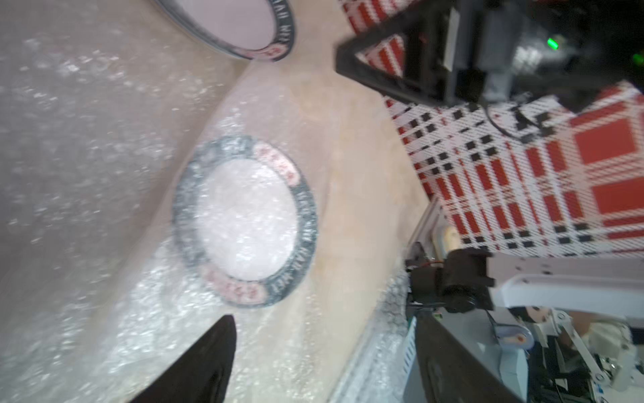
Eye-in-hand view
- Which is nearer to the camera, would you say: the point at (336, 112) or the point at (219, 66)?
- The closer one is the point at (219, 66).
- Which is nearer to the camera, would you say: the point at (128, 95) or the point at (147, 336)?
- The closer one is the point at (147, 336).
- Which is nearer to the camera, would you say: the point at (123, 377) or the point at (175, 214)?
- The closer one is the point at (123, 377).
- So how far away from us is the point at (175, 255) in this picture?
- The camera is 214 millimeters from the point at (175, 255).
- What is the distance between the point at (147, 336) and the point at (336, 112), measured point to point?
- They're about 413 millimeters apart.
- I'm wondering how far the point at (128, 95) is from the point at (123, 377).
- Approximately 231 millimeters.
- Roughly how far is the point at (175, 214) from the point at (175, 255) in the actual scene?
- Roughly 37 millimeters in a straight line.
